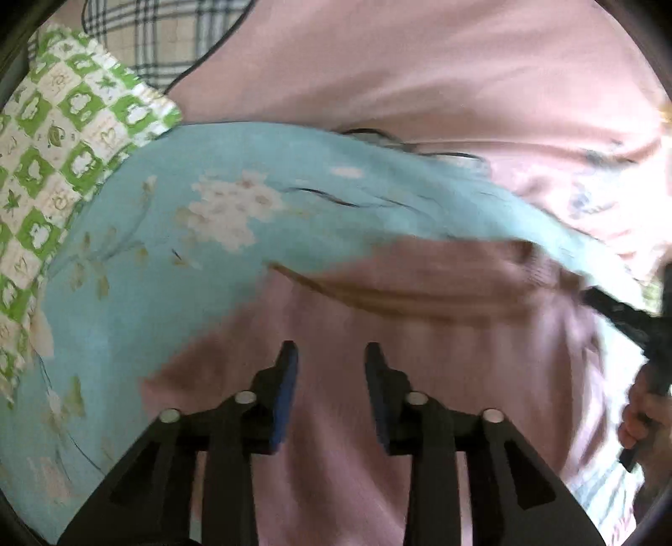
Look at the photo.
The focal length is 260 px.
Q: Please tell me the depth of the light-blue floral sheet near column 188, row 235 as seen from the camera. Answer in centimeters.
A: 18 cm
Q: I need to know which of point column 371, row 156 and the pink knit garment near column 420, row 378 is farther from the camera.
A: point column 371, row 156
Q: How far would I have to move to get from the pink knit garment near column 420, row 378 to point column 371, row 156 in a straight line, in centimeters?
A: 20 cm
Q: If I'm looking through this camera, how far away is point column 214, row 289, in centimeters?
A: 17 cm
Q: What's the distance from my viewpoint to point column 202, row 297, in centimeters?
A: 16 cm
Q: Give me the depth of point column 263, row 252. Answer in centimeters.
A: 18 cm
